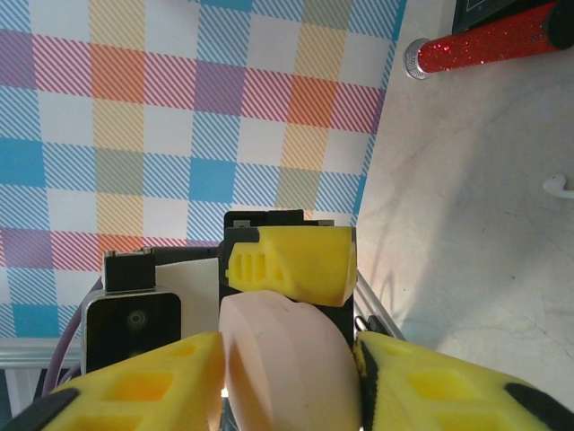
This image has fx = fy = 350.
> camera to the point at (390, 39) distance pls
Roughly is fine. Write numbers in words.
Sixty-six centimetres
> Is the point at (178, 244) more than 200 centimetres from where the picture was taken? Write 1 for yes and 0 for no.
0
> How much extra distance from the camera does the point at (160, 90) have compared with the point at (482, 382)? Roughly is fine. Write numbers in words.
Fifty-seven centimetres
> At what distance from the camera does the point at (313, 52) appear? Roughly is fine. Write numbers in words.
Sixty-four centimetres
